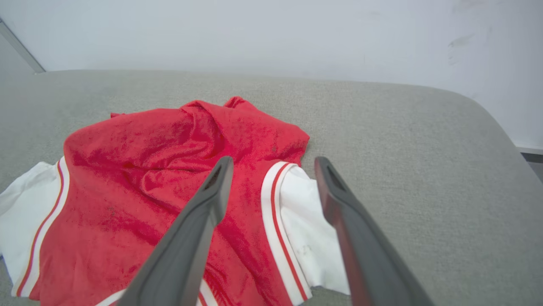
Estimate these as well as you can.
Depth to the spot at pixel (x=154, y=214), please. 7.9 in
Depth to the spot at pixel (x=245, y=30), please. 21.0 in
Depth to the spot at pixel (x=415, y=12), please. 17.2 in
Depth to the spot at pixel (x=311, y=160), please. 10.1 in
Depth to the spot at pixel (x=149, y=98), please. 14.2 in
